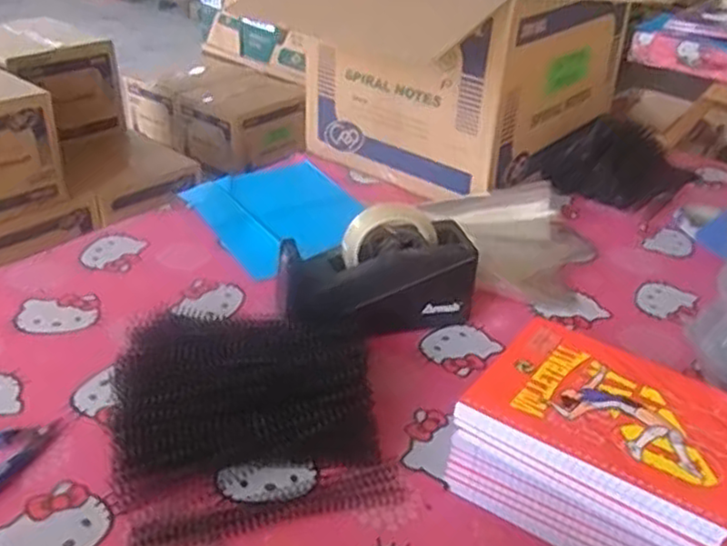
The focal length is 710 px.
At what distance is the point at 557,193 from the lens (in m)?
1.071

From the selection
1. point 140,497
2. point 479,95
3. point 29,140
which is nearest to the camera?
point 140,497

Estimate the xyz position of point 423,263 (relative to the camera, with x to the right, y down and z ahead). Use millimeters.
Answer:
(62, -9, 728)

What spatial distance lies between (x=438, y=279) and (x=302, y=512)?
0.288 m

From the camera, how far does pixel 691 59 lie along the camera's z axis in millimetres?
2127

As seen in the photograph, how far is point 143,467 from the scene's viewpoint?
559 mm

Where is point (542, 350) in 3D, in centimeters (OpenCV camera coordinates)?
(15.2, 6.6, 60.3)

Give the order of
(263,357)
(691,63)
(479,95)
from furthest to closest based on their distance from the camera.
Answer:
(691,63) → (479,95) → (263,357)

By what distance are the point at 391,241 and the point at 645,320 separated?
315mm

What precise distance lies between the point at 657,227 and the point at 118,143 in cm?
181.0

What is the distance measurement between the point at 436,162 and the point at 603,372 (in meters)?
0.483

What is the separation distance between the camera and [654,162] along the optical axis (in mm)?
1129

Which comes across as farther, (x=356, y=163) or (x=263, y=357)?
(x=356, y=163)

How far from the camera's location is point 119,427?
0.578 meters

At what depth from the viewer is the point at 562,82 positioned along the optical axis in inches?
41.34

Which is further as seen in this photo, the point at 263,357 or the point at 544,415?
the point at 263,357

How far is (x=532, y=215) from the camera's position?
0.958m

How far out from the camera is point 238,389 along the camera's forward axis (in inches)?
23.40

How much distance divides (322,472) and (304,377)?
0.079 meters

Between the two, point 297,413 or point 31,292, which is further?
point 31,292

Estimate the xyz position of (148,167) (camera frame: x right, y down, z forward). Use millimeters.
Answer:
(-662, -325, 2214)

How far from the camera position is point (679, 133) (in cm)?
226.7

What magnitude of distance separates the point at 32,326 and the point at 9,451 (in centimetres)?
19.2
